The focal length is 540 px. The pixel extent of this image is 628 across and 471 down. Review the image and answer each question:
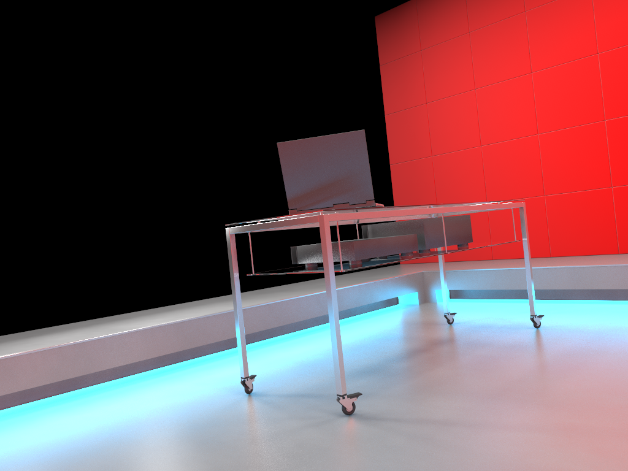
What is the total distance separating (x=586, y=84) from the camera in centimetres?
411

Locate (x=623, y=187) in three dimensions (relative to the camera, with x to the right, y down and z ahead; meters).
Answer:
(2.27, -0.35, 3.99)

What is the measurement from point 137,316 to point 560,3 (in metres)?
3.85

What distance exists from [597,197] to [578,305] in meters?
1.09

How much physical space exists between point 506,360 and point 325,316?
1.66m

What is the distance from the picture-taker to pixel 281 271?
214cm

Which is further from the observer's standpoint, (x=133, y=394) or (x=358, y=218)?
(x=133, y=394)

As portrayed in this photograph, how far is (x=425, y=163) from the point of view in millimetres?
5161

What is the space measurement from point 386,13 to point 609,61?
2.19m

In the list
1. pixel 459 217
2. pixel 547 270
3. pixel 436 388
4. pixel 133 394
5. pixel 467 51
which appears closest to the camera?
pixel 436 388

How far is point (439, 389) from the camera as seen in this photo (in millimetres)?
1994

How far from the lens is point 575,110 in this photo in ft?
13.7

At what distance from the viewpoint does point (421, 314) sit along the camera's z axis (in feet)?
12.3

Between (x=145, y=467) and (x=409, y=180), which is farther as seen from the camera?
(x=409, y=180)

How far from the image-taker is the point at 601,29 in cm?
402

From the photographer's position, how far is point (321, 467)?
1425 mm

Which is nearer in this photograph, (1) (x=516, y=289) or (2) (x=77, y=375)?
(2) (x=77, y=375)

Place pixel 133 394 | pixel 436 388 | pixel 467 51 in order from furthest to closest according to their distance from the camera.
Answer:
1. pixel 467 51
2. pixel 133 394
3. pixel 436 388

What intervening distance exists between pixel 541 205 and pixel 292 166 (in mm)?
3032

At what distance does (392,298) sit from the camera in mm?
4344

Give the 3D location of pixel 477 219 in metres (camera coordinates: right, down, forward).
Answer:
(1.45, -0.14, 4.82)

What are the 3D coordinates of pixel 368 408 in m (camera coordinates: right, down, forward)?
(0.19, 0.59, 1.87)

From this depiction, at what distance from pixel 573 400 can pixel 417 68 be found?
4013 millimetres
